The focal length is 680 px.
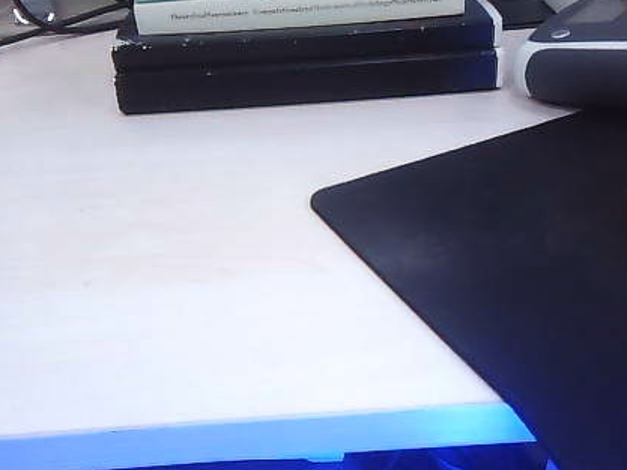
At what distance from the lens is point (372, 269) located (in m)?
0.341

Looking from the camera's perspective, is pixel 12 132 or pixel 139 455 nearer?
pixel 139 455

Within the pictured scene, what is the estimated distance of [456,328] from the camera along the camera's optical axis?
0.300 meters

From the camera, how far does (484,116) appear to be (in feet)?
1.569

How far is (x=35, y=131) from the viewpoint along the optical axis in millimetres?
503

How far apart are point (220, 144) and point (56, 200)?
11.3 centimetres

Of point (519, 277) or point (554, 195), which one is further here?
point (554, 195)

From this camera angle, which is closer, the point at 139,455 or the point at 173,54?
the point at 139,455

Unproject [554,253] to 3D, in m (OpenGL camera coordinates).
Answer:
(0.119, -0.009, -0.341)

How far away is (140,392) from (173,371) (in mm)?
17

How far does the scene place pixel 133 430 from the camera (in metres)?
0.266

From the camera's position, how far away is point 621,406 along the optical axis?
259mm

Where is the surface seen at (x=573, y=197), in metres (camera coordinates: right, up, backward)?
(0.142, 0.020, -0.381)

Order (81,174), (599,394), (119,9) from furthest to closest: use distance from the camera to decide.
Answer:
(119,9)
(81,174)
(599,394)

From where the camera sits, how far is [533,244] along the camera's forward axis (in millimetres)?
348

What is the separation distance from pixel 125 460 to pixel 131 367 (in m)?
0.041

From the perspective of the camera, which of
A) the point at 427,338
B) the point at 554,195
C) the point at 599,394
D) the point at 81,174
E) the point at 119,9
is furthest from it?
the point at 119,9

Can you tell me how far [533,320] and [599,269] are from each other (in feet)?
0.169

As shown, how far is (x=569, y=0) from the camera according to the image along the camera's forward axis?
24.63 inches

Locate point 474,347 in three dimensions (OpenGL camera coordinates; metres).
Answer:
(0.068, -0.048, -0.289)

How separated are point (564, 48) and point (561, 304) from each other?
0.227m

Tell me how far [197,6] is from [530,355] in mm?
370

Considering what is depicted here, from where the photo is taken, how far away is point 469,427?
0.883 feet
